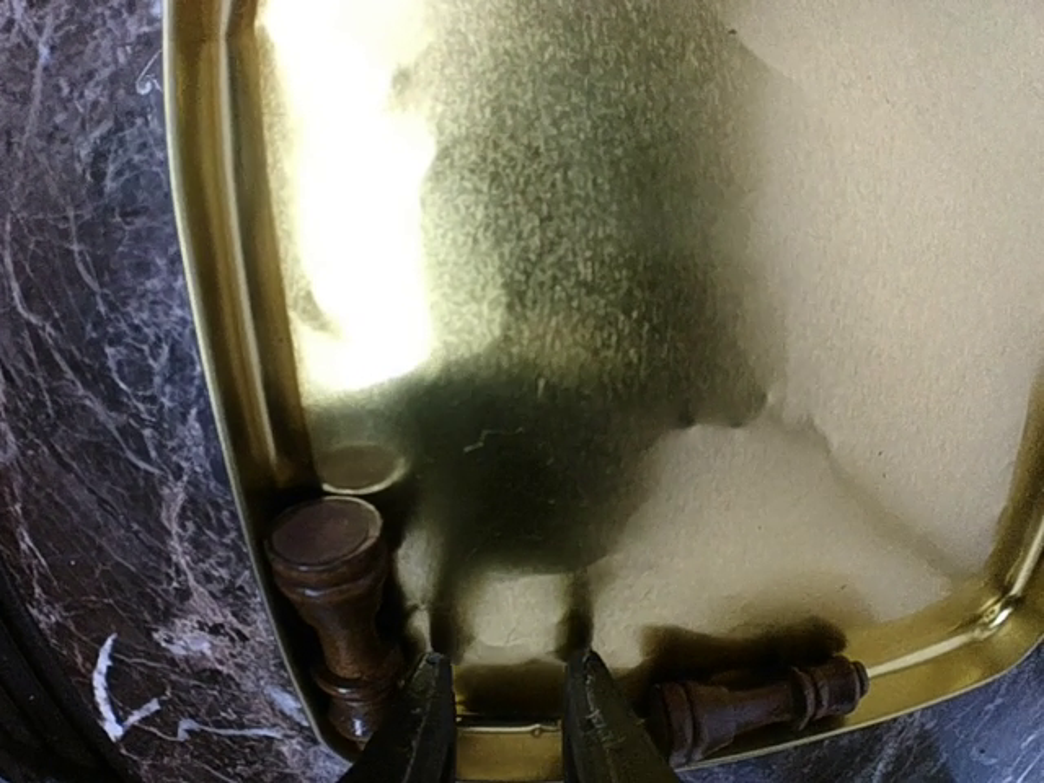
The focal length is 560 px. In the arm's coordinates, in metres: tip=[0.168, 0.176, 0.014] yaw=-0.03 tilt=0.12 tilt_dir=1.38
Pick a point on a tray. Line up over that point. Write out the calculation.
Tray: at (664, 286)
Where the gripper would land: (508, 664)
Gap right in the image ~ 0.022 m
Gap up in the image ~ 0.070 m
Image right, in the arm's axes = (cos(yaw), sin(yaw)) = (cos(-0.03), sin(-0.03)) = (1.000, -0.030)
Image up, in the arm's axes = (-sin(yaw), cos(yaw)) = (0.030, 1.000)
Move = gap right * image right + gap up * image up = 0.022 * (1.000, -0.030) + 0.070 * (0.030, 1.000) = (0.024, 0.069) m
Target = tip + move = (0.168, 0.176) + (0.024, 0.069) = (0.192, 0.245) m
Length of the move = sqrt(0.024**2 + 0.069**2) = 0.073 m
Lined up before the move (within 0.02 m)? 0.073 >= 0.02, so no
